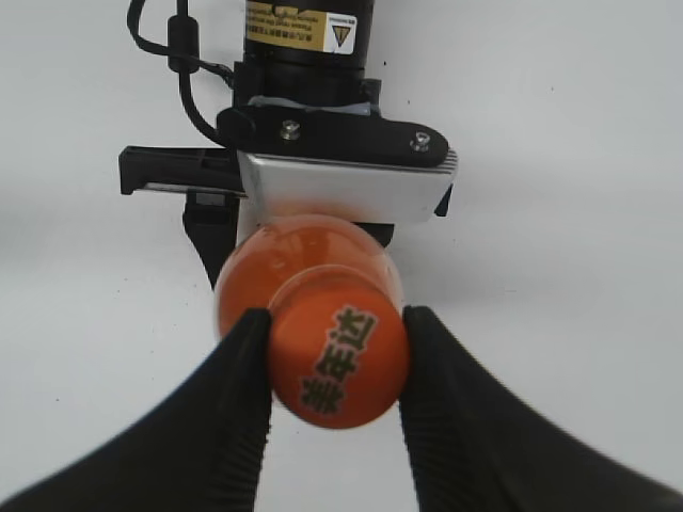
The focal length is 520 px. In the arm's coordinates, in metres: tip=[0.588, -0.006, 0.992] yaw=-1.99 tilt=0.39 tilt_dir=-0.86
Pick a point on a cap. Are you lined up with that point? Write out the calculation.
Cap: pixel (338, 364)
Going straight down, the gripper lands at: (339, 346)
Error right in the picture ≈ -0.003 m
Error up in the picture ≈ 0.003 m
Picture right, in the arm's axes = (cos(yaw), sin(yaw)) = (cos(-1.99), sin(-1.99)) = (-0.407, -0.913)
Picture up, in the arm's axes = (-sin(yaw), cos(yaw)) = (0.913, -0.407)
Move = error right × picture right + error up × picture up = -0.003 × (-0.407, -0.913) + 0.003 × (0.913, -0.407) = (0.004, 0.002) m
New position = tip + move = (0.588, -0.006) + (0.004, 0.002) = (0.592, -0.004) m
Distance to move = √(0.004² + 0.002²) = 0.004 m
Lined up (within 0.02 m)? 0.004 < 0.02, so yes
